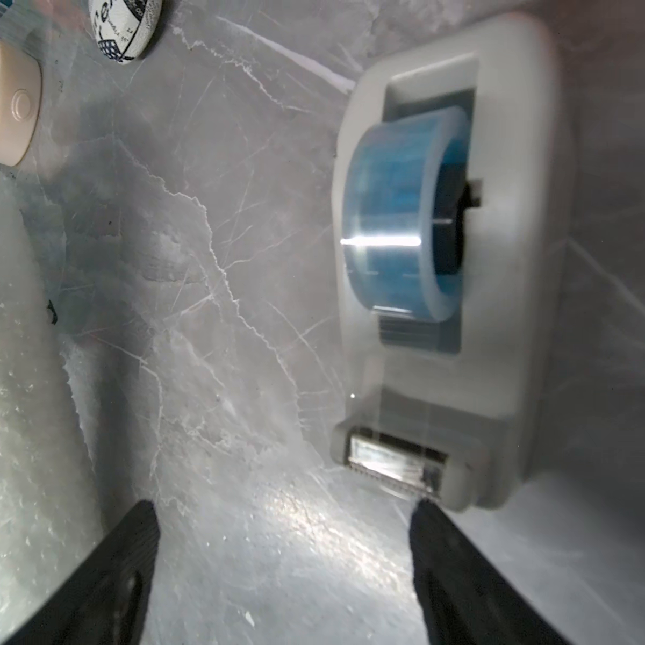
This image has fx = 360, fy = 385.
Sliding the blue tape roll at (402, 155) over to the bubble wrap at (7, 518) would move it in the image in this vertical direction: down.
Pushing the bubble wrap at (7, 518) to the blue tape roll at (402, 155) moves it, in depth from the camera, closer
Looking at the blue tape roll at (402, 155), you'd find the gripper off to the left in this shot.
In this picture, the blue tape roll at (402, 155) is positioned, with respect to the bubble wrap at (7, 518), to the right.
